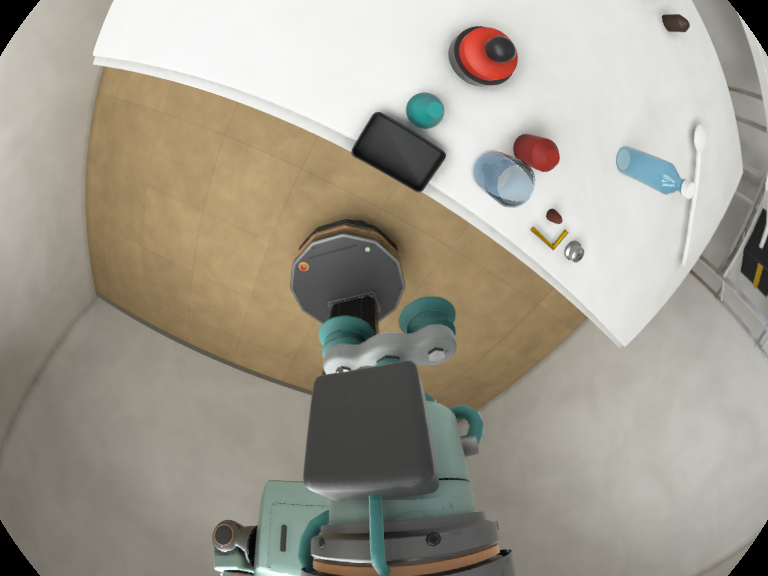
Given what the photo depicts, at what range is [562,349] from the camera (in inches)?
81.34

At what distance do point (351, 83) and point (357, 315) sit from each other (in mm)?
985

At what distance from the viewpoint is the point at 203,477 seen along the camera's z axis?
1.230 meters

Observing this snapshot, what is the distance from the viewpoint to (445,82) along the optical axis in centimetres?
32.3

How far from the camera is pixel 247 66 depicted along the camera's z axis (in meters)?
0.281

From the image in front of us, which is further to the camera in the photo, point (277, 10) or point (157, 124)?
point (157, 124)

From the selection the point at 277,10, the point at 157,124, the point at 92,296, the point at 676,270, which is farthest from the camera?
the point at 92,296

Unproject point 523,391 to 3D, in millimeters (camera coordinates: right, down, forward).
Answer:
(1359, 1009, 2263)

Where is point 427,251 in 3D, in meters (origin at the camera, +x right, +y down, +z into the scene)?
(0.243, -0.204, 1.486)

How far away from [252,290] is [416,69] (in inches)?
62.00

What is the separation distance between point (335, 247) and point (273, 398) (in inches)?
63.34

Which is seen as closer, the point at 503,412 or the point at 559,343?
the point at 559,343

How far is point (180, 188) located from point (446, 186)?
1476 millimetres

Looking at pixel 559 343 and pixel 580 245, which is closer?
pixel 580 245

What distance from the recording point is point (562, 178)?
0.415m

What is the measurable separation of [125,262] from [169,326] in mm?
650

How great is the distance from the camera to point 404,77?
12.52 inches

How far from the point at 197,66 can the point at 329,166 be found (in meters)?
0.945

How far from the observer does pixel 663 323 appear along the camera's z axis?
1240 millimetres

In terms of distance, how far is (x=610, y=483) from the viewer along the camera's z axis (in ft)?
3.568

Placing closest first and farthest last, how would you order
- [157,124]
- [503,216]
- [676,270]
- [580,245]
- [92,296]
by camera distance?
[503,216] < [580,245] < [676,270] < [157,124] < [92,296]

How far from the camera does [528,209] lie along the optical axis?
1.491ft

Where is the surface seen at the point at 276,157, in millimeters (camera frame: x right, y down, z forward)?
(-516, -627, 1125)
